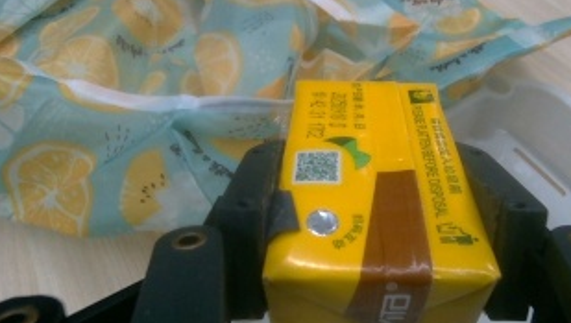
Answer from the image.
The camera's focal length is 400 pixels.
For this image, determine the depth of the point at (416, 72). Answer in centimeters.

Its depth is about 17.7 centimeters.

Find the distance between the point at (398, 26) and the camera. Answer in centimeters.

The point at (398, 26) sits about 19.9 centimeters away.

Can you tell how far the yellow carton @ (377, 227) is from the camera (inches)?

Around 2.9 inches.

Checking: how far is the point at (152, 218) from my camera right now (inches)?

6.4 inches.

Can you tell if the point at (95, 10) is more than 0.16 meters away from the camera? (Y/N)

Y

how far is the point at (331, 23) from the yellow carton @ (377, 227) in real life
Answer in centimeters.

Estimated: 15.2 centimeters.

